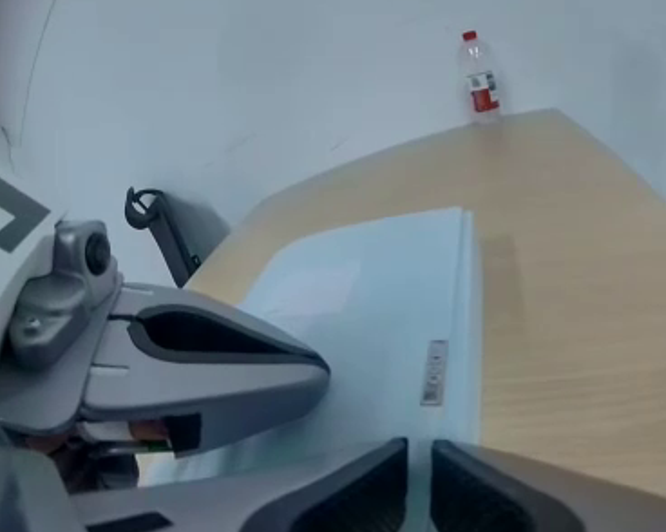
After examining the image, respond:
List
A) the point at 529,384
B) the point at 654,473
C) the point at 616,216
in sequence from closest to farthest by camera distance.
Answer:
the point at 654,473, the point at 529,384, the point at 616,216

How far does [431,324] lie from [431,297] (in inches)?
0.79

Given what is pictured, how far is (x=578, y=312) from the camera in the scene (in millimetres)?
140

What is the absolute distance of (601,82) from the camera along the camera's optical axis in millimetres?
409

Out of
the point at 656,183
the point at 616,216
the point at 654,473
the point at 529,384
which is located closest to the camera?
the point at 654,473

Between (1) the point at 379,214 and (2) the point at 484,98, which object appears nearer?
(1) the point at 379,214

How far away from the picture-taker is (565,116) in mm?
440

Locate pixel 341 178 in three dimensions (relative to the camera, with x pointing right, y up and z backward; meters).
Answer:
(0.016, 0.239, -0.752)

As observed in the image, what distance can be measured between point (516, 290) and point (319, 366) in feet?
0.55

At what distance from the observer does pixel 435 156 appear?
1.809 ft

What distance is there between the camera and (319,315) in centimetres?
19.8

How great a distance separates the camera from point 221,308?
0.15 m

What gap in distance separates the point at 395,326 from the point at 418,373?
3.3 cm

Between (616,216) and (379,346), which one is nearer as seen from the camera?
(379,346)

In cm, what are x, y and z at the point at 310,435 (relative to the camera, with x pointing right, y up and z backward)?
(-1.7, -9.1, -13.7)

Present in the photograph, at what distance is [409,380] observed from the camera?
0.410 ft

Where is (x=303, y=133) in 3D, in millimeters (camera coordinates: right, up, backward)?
(-108, 417, -866)

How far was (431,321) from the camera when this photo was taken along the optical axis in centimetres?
14.2

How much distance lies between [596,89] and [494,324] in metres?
0.77

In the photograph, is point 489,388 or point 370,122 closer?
point 489,388

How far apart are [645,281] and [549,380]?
12.4 centimetres

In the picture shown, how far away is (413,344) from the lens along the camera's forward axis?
5.40 inches

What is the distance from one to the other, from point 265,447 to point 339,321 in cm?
9.1
